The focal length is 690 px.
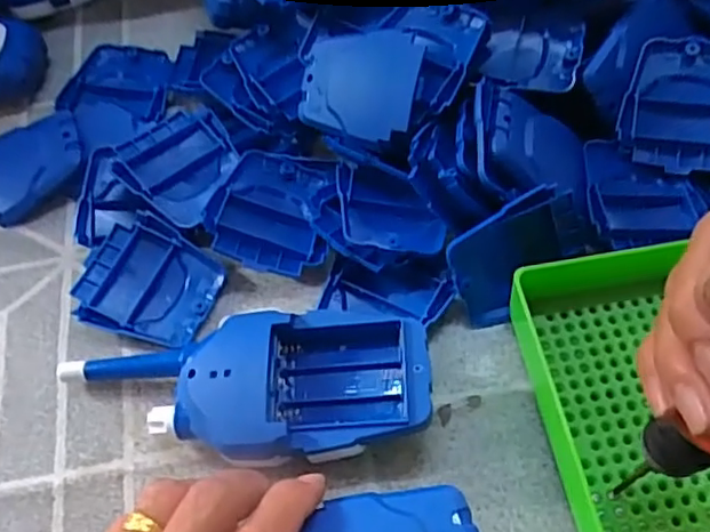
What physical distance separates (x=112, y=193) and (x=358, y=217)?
132mm

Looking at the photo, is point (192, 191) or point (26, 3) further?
point (26, 3)

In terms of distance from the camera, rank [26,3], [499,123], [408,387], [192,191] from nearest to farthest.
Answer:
[408,387], [499,123], [192,191], [26,3]

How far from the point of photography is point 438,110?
0.327m

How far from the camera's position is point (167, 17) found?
0.434 m

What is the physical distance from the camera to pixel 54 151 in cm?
36.1

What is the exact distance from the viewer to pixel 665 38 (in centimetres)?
34.2

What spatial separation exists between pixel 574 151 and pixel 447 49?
3.12 inches

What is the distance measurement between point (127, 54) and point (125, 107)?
44 mm

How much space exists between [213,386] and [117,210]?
0.430 ft

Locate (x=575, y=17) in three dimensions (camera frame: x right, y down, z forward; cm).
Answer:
(11.4, -12.8, 35.7)

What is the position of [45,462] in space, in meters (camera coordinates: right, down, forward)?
(-0.136, 0.087, 0.305)

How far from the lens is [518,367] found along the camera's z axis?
31.9cm

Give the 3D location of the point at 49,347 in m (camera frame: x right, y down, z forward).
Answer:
(-0.146, 0.039, 0.330)

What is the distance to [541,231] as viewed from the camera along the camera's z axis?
317 mm

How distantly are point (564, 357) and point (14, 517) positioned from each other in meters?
0.248

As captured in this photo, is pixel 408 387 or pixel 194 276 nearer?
pixel 408 387

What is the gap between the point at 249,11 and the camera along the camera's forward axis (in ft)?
1.257

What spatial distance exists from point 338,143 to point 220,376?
0.134m

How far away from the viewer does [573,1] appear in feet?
1.180

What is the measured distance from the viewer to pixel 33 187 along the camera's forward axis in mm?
358

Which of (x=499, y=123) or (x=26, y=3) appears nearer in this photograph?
(x=499, y=123)

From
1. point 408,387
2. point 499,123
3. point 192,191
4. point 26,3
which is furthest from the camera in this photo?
point 26,3
